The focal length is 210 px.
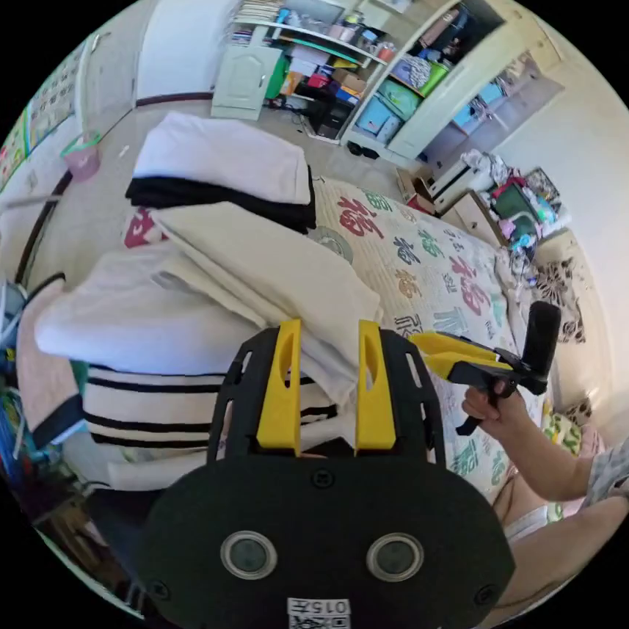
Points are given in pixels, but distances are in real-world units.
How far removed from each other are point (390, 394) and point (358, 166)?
196.2cm

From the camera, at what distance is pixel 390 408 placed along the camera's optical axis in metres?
0.069

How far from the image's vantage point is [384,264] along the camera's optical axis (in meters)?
0.390

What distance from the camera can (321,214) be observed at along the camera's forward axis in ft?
1.236

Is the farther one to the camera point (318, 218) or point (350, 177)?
point (350, 177)

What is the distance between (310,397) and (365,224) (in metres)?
0.371

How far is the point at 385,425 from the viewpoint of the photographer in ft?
0.207

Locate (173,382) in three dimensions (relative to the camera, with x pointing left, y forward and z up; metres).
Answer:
(0.125, 0.152, -0.058)

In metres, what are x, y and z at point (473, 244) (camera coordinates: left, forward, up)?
(-0.723, 0.735, 0.324)

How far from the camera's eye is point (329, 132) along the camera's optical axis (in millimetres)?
1417

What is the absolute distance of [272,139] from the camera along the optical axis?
291mm

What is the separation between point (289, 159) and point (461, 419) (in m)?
0.610

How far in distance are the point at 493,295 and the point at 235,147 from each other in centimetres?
93.2

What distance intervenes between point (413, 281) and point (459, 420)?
1.038ft

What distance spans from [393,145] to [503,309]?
76.93 inches

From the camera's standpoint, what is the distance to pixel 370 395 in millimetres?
74

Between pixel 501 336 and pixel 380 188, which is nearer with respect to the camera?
pixel 501 336

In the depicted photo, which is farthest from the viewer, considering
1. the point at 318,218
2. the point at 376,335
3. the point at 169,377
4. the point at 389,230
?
the point at 389,230

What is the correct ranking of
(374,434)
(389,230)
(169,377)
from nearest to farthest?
(374,434)
(169,377)
(389,230)

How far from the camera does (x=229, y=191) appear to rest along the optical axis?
258 mm

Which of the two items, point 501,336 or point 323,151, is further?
point 323,151

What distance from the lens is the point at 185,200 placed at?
23.0 cm

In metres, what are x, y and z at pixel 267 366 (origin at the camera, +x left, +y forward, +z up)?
(0.021, 0.088, -0.023)
